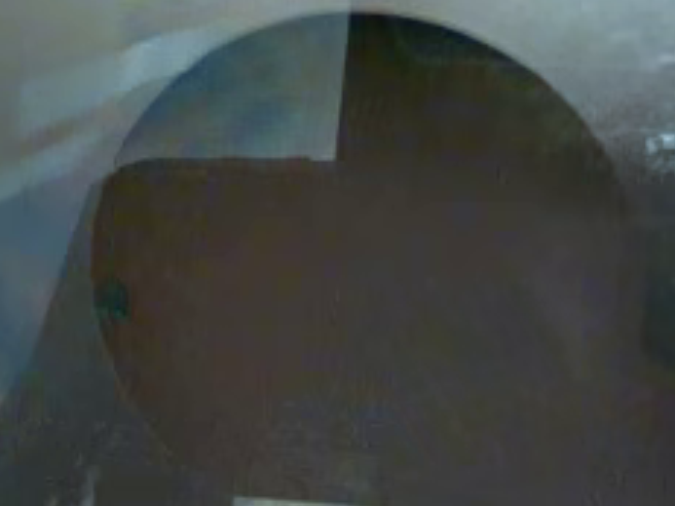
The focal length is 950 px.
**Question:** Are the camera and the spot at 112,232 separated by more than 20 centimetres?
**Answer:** no

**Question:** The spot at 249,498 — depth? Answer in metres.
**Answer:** It's 0.091 metres away.

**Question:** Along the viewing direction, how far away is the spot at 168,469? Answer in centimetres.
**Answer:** It's roughly 9.1 centimetres from the lens.

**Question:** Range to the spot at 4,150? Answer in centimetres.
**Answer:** It's roughly 8.3 centimetres from the lens.

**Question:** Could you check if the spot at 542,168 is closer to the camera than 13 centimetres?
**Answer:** yes

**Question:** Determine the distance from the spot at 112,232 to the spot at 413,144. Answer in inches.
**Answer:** Best guess: 1.1 inches.

